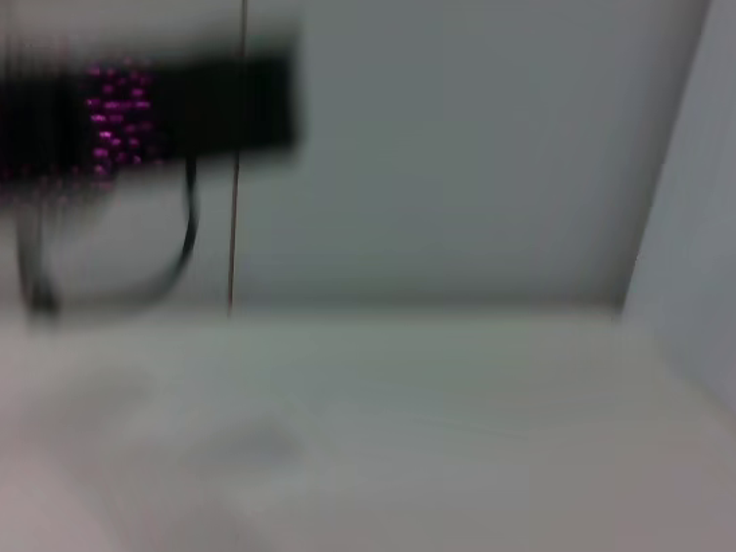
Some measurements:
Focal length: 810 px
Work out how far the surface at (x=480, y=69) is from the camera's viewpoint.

I'd estimate 65.6 centimetres.

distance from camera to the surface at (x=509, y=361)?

Roughly 71.4 centimetres.

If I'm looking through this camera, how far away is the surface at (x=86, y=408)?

Around 60.4 centimetres.

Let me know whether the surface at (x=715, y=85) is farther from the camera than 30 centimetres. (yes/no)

Yes.

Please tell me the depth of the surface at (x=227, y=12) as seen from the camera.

Its depth is about 60.1 centimetres.

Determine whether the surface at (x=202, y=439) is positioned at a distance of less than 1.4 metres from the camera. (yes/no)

Yes.

